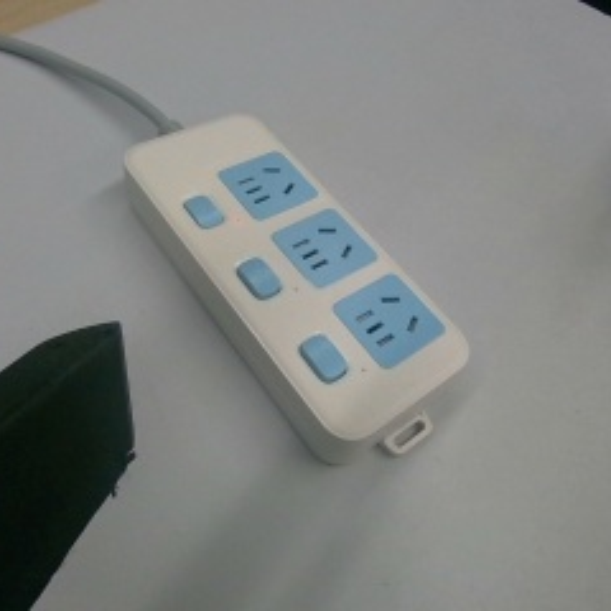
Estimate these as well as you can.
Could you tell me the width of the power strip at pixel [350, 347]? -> roughly 7.2 centimetres
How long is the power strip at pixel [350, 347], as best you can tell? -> Roughly 17.5 centimetres.
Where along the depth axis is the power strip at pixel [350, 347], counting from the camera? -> The camera is 20.8 centimetres from the power strip at pixel [350, 347].
